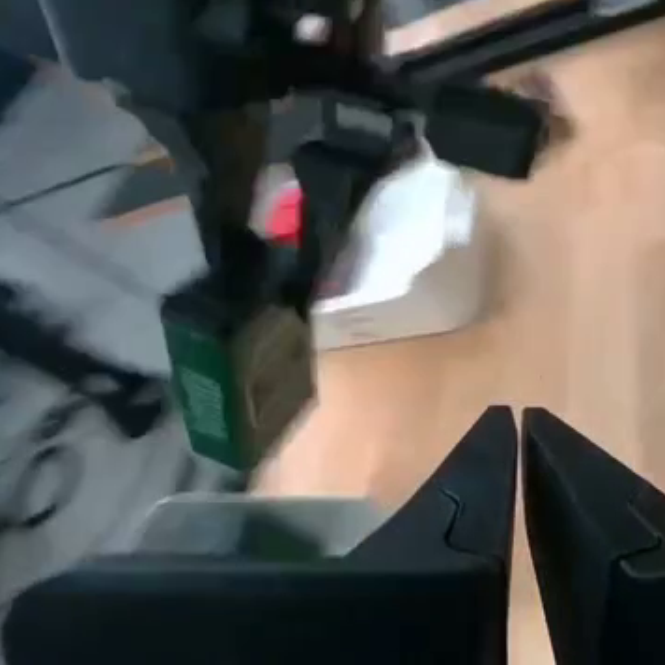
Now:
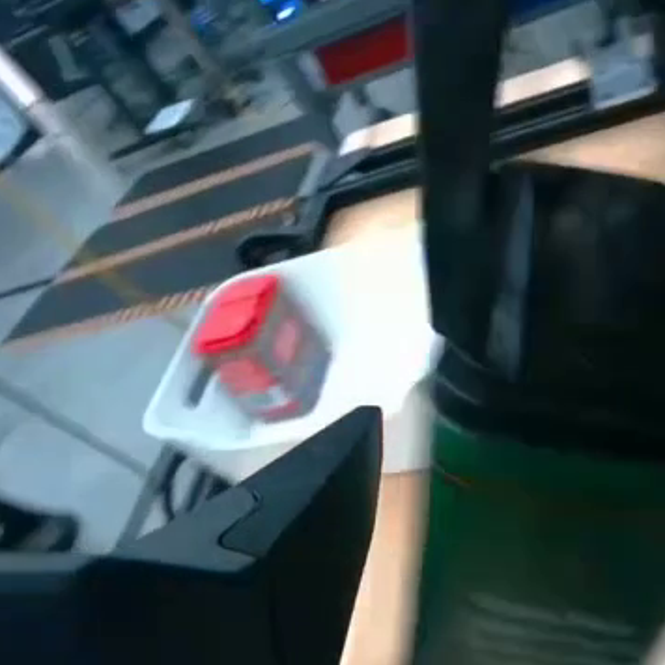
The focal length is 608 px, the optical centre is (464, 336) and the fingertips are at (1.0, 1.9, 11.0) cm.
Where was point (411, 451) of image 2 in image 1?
[417, 322]
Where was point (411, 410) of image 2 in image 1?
[419, 289]
